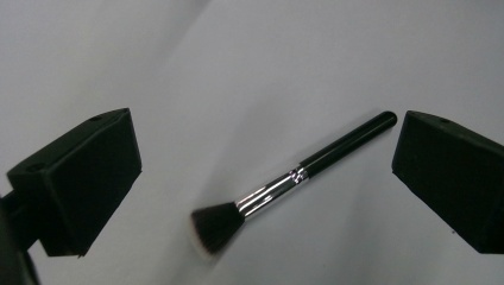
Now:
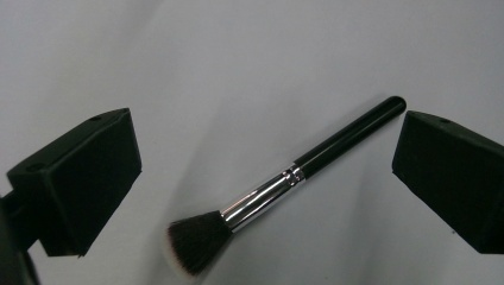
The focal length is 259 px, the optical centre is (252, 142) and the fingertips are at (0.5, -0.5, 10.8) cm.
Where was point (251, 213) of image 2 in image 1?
[260, 205]
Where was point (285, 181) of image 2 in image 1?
[291, 179]
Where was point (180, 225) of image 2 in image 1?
[201, 211]
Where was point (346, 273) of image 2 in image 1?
[343, 263]
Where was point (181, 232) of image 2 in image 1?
[202, 216]
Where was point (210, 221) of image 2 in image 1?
[227, 210]
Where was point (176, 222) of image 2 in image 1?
[197, 209]
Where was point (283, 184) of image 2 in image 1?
[288, 182]
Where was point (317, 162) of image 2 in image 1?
[319, 164]
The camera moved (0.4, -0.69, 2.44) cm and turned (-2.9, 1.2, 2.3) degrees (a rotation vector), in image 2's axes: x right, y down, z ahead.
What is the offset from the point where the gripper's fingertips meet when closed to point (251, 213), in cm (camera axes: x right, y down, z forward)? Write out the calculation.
Match in image 1: (260, 205)
Lens distortion: small
With the camera's turn undone = (260, 205) rotated by (2.9, -1.2, -2.3) degrees = (257, 191)
Disparity in y = 191 - 213 = -22 px
Pixels from centre = 191 - 142 = 49 px
Depth = (focal length * move down - pixels from centre * move ahead) / disparity = (259 * (-0.69) - 49 * 2.44) / (-22) = (-178.71 - 119.56) / (-22) = -298.27 / (-22) = 13.6 cm
Right of the camera = (x - centre x) * depth / focal length = (251 - 252) * 13.6 / 259 = -0.1 cm
Down from the camera = (y - centre y) * depth / focal length = (213 - 142) * 13.6 / 259 = 3.7 cm
From the fingertips = (right, down, depth) - fingertips = (-0.1, 3.7, 13.6) - (0.5, -0.5, 10.8) = (-0.6, 4.2, 2.8) cm
Would closing now pinch that exact spot? no
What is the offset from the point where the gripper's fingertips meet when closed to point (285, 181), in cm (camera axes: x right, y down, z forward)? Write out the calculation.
Match in image 1: (291, 179)
Lens distortion: small
With the camera's turn undone = (291, 179) rotated by (2.9, -1.2, -2.3) degrees = (286, 164)
Disparity in y = 164 - 181 = -17 px
Pixels from centre = 164 - 142 = 22 px
Depth = (focal length * move down - pixels from centre * move ahead) / disparity = (259 * (-0.69) - 22 * 2.44) / (-17) = (-178.71 - 53.68) / (-17) = -232.39 / (-17) = 13.7 cm
Right of the camera = (x - centre x) * depth / focal length = (285 - 252) * 13.7 / 259 = 1.7 cm
Down from the camera = (y - centre y) * depth / focal length = (181 - 142) * 13.7 / 259 = 2.1 cm
From the fingertips = (right, down, depth) - fingertips = (1.7, 2.1, 13.7) - (0.5, -0.5, 10.8) = (1.2, 2.6, 2.9) cm
Would closing now pinch that exact spot? no
